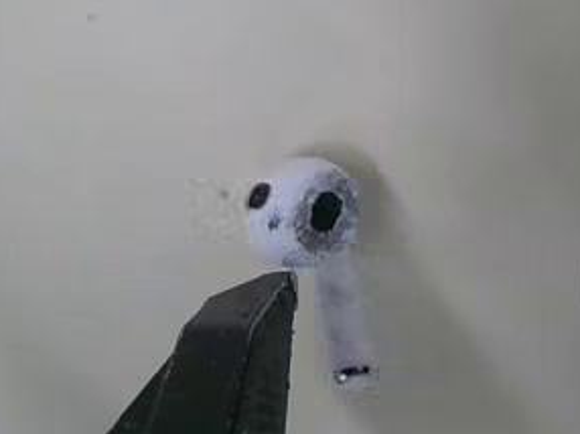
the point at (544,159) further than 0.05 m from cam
Yes.
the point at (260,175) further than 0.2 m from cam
No.
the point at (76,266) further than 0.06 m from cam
Yes.
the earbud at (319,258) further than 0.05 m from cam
Yes.
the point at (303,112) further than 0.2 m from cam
No.
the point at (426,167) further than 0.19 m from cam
No.
